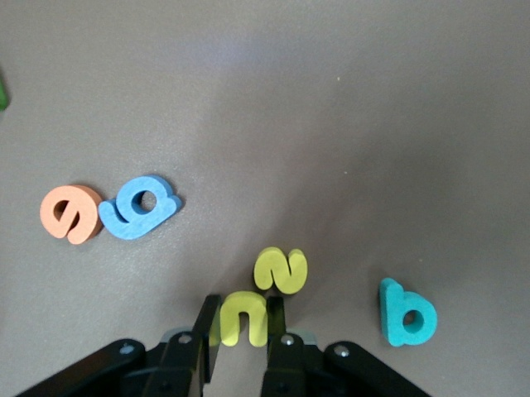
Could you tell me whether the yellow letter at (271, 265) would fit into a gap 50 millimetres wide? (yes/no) Yes
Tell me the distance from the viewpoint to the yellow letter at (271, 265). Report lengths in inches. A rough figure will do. That's 6 inches.
